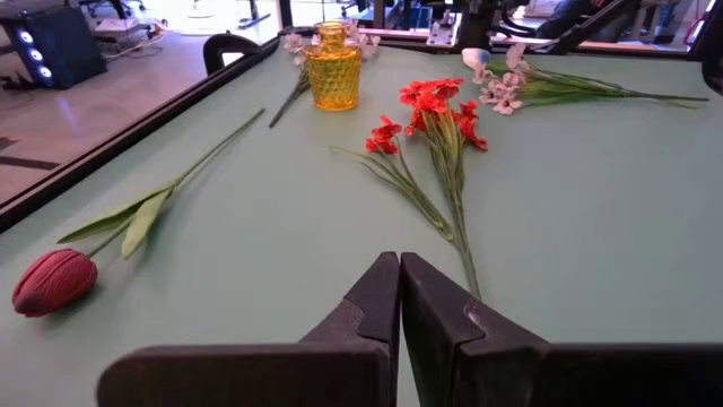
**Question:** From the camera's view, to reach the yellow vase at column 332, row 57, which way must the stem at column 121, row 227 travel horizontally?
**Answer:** Right.

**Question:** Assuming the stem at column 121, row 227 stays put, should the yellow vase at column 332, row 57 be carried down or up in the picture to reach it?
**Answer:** Down.

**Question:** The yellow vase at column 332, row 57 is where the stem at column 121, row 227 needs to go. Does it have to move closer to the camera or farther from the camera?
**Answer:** Farther.

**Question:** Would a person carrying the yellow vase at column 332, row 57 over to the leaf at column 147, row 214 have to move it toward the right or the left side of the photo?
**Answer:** Left.

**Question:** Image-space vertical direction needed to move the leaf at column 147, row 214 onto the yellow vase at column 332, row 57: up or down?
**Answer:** Up.

